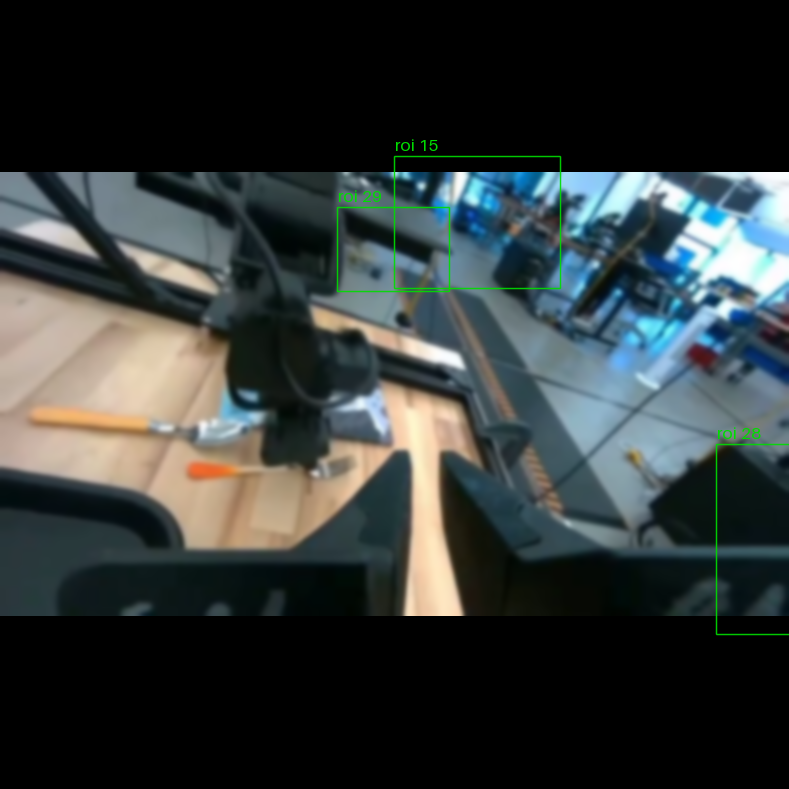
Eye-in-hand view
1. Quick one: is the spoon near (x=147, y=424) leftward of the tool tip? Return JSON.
{"value": true}
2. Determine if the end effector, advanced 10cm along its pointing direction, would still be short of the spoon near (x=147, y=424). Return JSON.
{"value": true}
